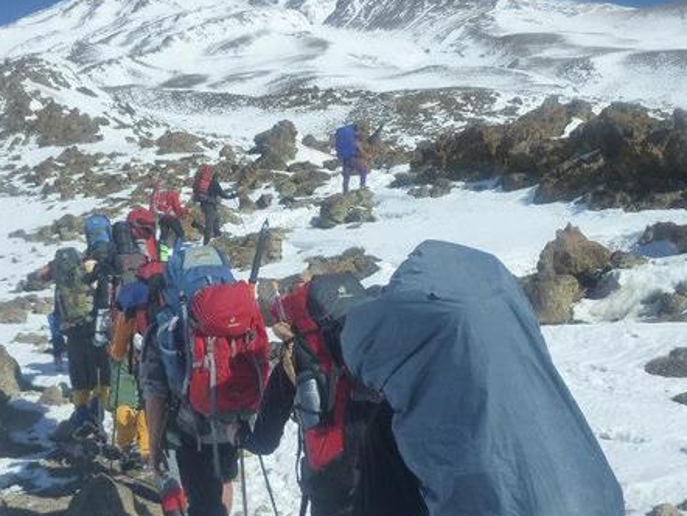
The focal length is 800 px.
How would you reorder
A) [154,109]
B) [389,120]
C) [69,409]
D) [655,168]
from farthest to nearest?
1. [154,109]
2. [389,120]
3. [655,168]
4. [69,409]

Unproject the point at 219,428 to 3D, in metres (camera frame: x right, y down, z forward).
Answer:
(-0.61, 0.84, 3.91)

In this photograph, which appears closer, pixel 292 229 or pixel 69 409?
pixel 69 409

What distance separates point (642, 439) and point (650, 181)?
7.92 meters

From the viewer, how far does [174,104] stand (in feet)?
158

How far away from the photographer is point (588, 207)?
42.7 feet

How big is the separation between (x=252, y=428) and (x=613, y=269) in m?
6.95

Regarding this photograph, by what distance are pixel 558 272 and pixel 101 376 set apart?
5.63m

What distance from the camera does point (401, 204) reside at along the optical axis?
15.5m

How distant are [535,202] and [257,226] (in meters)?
5.18

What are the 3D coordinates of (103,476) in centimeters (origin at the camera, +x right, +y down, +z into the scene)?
(-160, 145, 522)

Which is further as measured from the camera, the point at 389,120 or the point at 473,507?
the point at 389,120

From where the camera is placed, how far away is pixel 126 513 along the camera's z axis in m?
5.37

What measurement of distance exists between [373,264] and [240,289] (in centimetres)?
720

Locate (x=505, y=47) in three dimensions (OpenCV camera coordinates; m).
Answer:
(15.83, -20.55, 78.81)

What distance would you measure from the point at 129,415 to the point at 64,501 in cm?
77

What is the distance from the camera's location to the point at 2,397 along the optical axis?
7.49m

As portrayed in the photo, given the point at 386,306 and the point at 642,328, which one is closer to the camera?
the point at 386,306

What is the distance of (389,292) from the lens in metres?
2.15

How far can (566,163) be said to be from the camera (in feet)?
48.3

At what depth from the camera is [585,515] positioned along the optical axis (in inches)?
79.6

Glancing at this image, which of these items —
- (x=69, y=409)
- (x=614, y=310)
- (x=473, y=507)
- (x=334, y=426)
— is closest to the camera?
(x=473, y=507)

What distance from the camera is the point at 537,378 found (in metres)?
2.07
